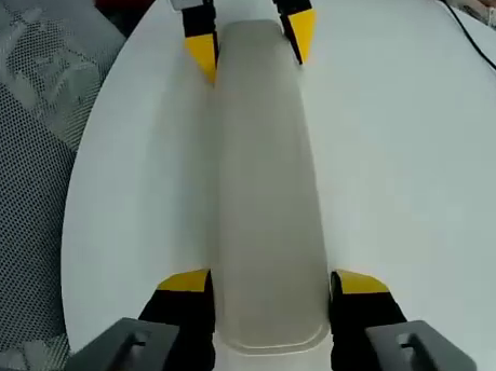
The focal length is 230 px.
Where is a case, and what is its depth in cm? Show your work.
Location: (262, 189)
Edges: (219, 187), (316, 186)
Apparent span = √((316 − 219)² + (187 − 186)²) = 97 px
Physical span ≈ 4.9 cm
Distance = focal length × physical span ÷ apparent span = 230 × 4.9 ÷ 97 = 11.6 cm
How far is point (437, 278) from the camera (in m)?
0.114
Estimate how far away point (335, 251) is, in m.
0.127
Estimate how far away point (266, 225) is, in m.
0.103
